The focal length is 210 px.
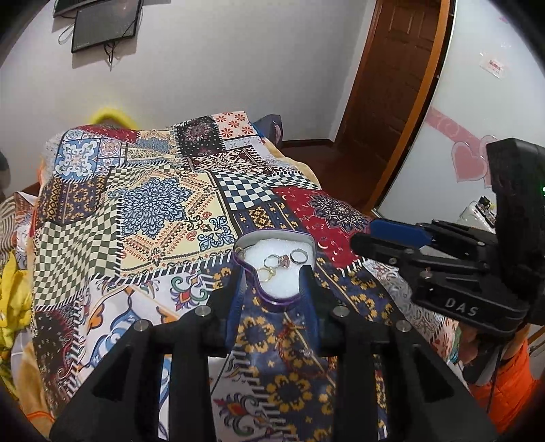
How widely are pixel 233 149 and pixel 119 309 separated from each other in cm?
56.6

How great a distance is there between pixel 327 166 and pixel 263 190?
162.2 centimetres

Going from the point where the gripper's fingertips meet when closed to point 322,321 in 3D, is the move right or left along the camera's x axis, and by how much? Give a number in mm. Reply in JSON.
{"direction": "right", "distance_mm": 20}

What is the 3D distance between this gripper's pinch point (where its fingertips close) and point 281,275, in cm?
9.2

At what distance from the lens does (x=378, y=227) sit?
0.17 meters

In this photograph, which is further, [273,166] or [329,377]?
[273,166]

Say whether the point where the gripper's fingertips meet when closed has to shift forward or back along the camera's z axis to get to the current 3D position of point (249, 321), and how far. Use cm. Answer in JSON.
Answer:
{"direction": "forward", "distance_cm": 7.1}

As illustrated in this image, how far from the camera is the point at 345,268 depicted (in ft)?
0.85

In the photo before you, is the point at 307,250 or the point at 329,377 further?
the point at 307,250

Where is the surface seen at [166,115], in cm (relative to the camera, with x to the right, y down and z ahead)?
(-67.9, -66.7, 109.2)

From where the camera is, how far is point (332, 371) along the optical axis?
0.16 meters

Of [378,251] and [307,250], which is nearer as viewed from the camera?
[378,251]

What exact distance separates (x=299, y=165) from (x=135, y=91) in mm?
1104

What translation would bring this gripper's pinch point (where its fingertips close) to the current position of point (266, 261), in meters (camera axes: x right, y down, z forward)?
(-0.007, 0.013, 0.106)

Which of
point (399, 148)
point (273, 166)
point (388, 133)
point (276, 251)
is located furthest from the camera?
point (388, 133)

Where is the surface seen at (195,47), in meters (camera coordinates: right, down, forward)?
(-0.468, -1.033, 0.867)

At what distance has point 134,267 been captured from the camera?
22.0cm

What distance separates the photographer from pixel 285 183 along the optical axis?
423 millimetres

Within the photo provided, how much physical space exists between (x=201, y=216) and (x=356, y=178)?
1.79 metres

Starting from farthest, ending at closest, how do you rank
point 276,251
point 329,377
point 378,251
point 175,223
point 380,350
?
point 175,223
point 276,251
point 329,377
point 378,251
point 380,350

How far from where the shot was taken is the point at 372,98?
1516 millimetres

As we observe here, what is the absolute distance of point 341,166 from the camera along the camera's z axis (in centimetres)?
190.4

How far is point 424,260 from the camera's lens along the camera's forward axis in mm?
99

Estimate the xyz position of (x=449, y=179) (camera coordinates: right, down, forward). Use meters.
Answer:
(0.901, -0.205, 0.773)

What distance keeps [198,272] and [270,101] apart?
5.140ft

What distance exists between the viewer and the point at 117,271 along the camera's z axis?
205 mm

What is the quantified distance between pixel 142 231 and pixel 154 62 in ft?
3.88
